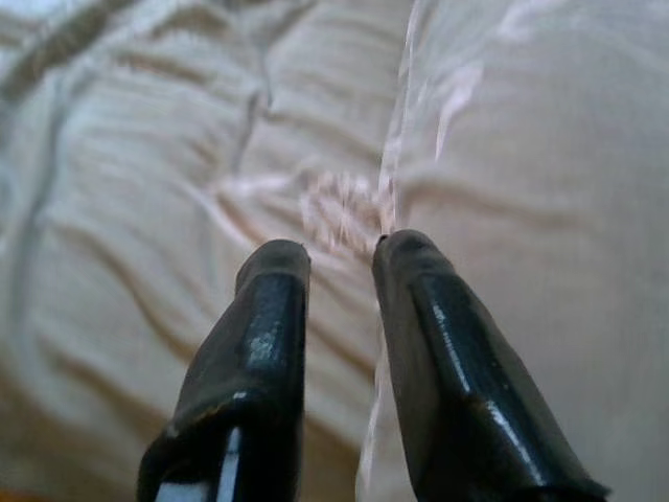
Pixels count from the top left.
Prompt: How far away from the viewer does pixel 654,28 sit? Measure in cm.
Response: around 16.6 cm

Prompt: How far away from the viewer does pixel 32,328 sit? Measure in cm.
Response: around 21.0 cm

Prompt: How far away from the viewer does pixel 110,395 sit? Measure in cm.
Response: around 20.4 cm

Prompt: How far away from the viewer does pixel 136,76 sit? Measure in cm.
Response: around 29.3 cm

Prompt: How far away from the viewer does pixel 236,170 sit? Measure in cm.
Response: around 25.9 cm

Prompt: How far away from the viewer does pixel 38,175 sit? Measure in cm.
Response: around 24.8 cm

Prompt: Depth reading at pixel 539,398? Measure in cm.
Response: around 6.1 cm

